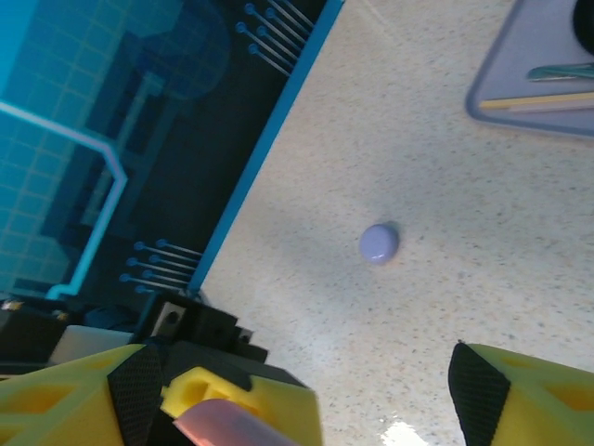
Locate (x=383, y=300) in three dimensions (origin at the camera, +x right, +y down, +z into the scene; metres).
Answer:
(0.101, 0.087, 0.429)

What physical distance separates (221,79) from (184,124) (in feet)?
0.366

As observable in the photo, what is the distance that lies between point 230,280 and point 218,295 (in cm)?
4.4

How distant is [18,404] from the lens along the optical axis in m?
0.067

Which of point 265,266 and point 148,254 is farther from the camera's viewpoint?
point 148,254

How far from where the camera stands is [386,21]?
576 millimetres

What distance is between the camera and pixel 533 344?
30.9cm

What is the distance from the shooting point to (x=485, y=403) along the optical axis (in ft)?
0.248

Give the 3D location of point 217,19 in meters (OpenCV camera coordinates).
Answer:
(-0.146, -0.374, 0.652)

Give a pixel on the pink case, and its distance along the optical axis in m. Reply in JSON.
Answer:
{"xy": [224, 430], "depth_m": 0.098}

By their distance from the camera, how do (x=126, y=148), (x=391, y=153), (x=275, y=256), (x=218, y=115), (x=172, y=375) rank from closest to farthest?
(x=172, y=375)
(x=391, y=153)
(x=275, y=256)
(x=126, y=148)
(x=218, y=115)

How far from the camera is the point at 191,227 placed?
77.3 centimetres

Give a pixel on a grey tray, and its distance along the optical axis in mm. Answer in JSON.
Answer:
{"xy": [520, 75], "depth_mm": 384}

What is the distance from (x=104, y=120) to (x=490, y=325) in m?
0.645

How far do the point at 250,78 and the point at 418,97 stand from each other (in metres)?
0.372

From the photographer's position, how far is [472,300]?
0.356m

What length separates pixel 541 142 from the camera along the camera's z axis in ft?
1.157

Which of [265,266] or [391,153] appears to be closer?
[391,153]

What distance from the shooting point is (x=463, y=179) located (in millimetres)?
401
